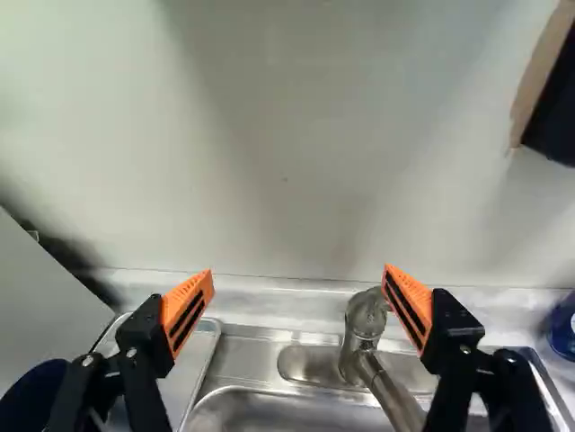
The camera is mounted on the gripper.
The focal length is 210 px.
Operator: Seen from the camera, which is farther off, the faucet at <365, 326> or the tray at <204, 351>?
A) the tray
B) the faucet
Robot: A
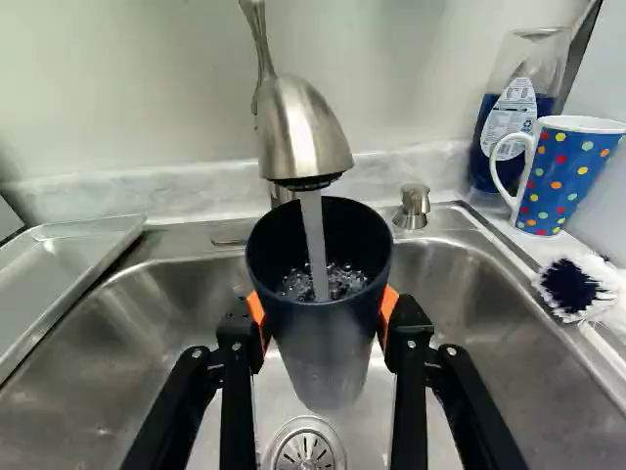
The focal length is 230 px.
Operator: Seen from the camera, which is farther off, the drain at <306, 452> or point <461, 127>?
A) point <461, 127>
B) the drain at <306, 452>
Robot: A
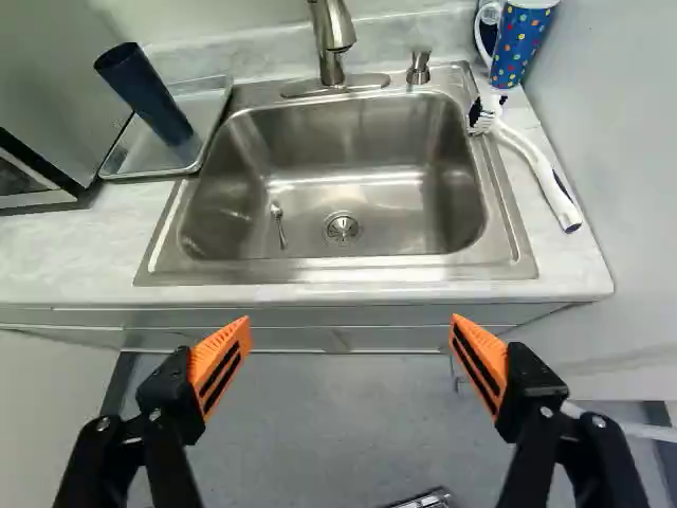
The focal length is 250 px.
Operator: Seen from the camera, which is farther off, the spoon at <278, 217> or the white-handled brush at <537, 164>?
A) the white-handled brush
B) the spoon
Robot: B
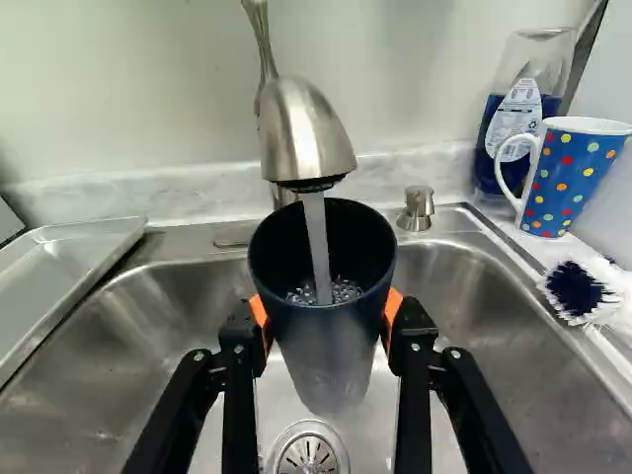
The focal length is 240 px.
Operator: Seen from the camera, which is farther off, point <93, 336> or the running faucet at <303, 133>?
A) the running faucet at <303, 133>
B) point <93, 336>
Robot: B
